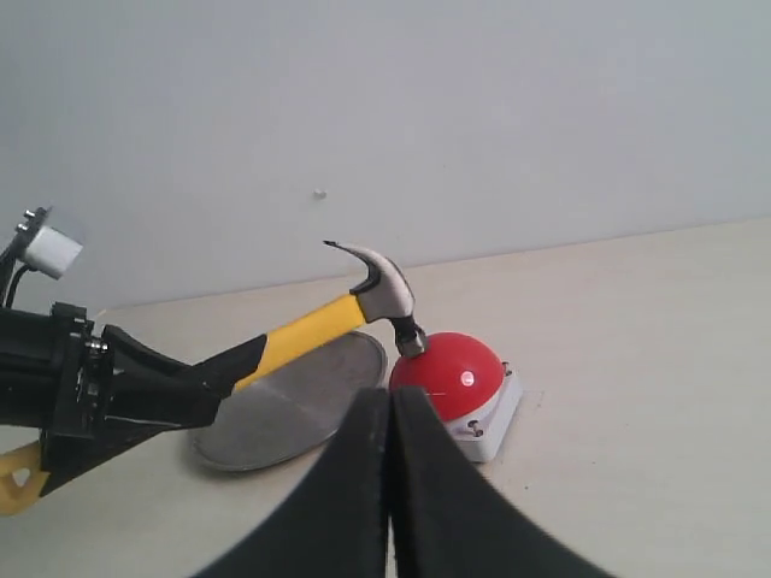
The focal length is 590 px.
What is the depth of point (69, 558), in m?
0.488
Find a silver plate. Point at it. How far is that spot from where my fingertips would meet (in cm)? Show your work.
Where the fingertips would meet: pixel (391, 432), depth: about 12.0 cm
Silver plate: pixel (295, 403), depth: about 58.3 cm
Forward = object depth - fingertip depth = 58.3 - 12.0 = 46.3 cm
Right of the fingertips: about -8.8 cm
Down from the fingertips: about 10.2 cm
Total distance = sqrt(forward^2 + right^2 + down^2) = sqrt(46.3^2 + (-8.8)^2 + 10.2^2) = 48.2 cm
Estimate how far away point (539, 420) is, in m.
0.448
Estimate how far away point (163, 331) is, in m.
0.896
